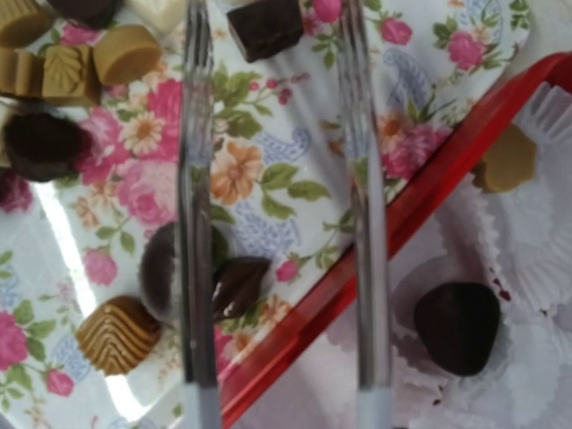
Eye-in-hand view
Q: Which object has the greater depth, the surface at x=353, y=277 or the surface at x=558, y=308?
A: the surface at x=558, y=308
Q: Which object has the greater depth, the surface at x=404, y=210 or the surface at x=554, y=385?
A: the surface at x=554, y=385
Q: depth from camera for the surface at x=315, y=212
Roughly is fine.
A: approx. 18 cm
